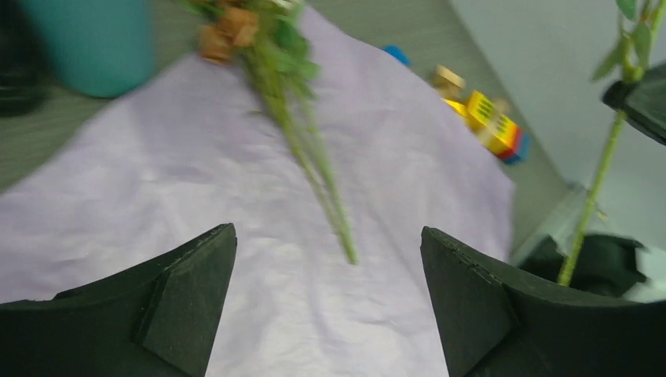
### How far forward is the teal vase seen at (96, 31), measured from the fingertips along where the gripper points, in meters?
0.207 meters

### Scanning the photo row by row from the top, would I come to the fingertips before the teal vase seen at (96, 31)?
no

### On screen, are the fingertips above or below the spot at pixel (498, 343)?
above

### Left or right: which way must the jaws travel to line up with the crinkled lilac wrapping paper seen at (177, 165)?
left

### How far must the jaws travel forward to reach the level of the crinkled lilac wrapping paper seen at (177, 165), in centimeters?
16.8 centimeters

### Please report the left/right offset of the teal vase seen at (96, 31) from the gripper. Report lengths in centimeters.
19.9 centimeters to the left

